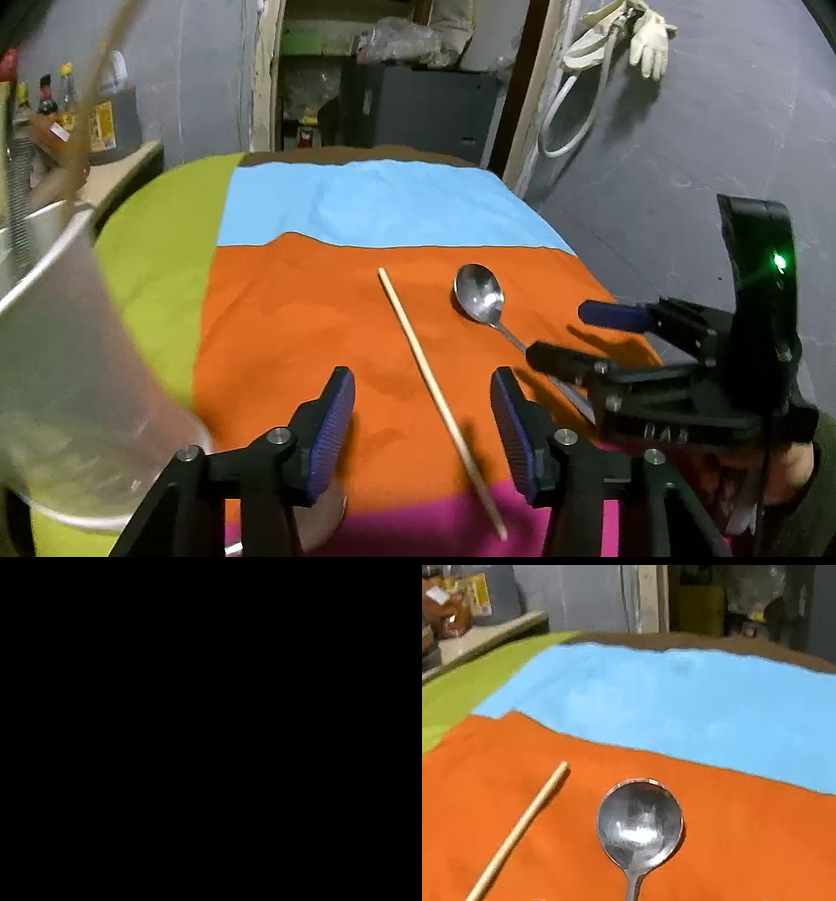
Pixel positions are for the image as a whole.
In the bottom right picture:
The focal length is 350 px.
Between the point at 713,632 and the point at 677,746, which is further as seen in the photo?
the point at 713,632

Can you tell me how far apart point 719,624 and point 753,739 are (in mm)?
1522

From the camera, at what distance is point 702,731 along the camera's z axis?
0.791ft

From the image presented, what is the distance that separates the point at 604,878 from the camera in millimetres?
155

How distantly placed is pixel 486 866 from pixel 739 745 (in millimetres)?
169

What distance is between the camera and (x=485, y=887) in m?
0.153

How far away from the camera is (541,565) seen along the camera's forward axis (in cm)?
69.9

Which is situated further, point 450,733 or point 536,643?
point 536,643

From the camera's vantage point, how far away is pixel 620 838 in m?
0.166

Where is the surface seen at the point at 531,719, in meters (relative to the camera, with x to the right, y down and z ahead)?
(-0.075, -0.013, 0.269)

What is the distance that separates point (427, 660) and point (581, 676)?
1.317 feet

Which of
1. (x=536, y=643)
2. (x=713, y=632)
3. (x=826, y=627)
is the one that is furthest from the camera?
(x=713, y=632)

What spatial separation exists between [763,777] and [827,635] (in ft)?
2.945

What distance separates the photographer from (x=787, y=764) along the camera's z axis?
0.203 metres

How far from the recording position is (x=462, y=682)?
390 mm

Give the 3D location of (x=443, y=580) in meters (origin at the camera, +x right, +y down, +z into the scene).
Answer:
(-0.451, -0.404, 0.734)

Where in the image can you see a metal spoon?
[635,867]

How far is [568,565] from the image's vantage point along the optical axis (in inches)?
27.01
